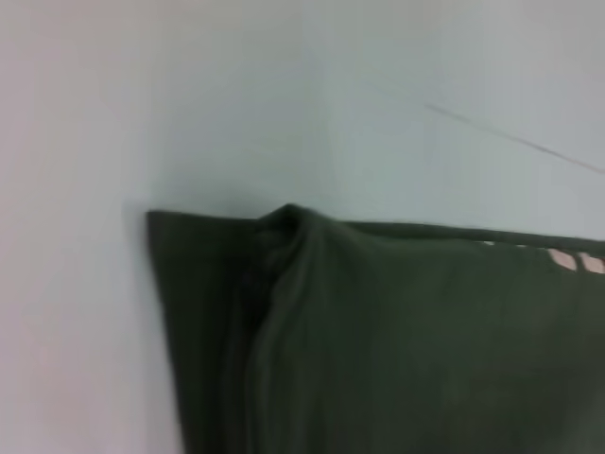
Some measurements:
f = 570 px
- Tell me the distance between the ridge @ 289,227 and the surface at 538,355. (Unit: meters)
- Around 0.213 m.
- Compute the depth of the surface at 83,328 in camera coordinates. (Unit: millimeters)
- 218 mm, roughly.
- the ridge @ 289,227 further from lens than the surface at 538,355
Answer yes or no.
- no
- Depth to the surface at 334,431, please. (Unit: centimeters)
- Depth: 24.8 cm.
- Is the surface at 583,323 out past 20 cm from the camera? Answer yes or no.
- yes
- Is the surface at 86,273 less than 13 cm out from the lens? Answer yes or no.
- no
